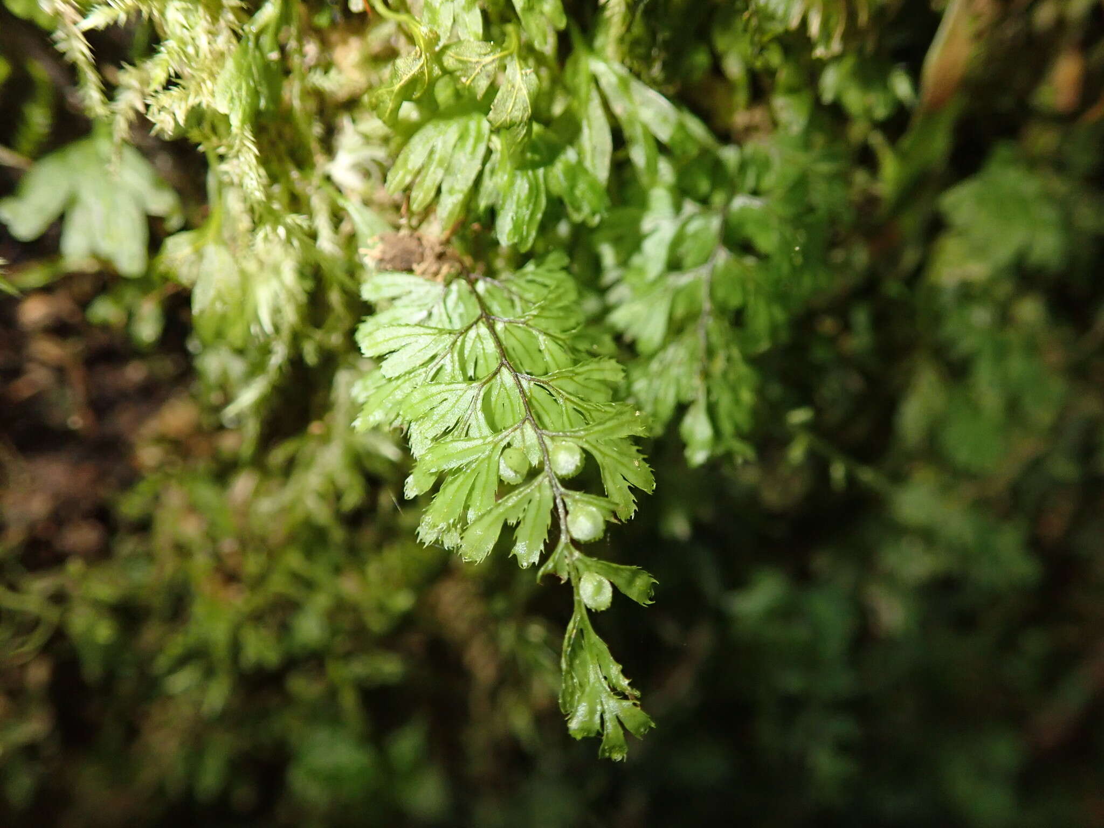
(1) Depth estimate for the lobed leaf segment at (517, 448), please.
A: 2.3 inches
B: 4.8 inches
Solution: A
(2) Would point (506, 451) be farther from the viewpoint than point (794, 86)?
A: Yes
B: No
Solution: B
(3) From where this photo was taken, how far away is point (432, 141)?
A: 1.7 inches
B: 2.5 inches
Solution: B
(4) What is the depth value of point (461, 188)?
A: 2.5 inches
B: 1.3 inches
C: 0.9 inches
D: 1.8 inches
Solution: A
